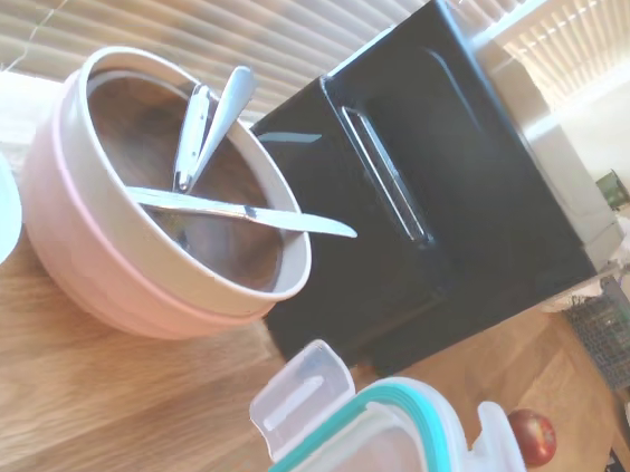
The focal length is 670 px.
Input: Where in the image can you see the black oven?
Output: (433, 179)
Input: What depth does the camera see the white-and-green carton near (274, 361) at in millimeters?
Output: There isn't a white-and-green carton in this view.
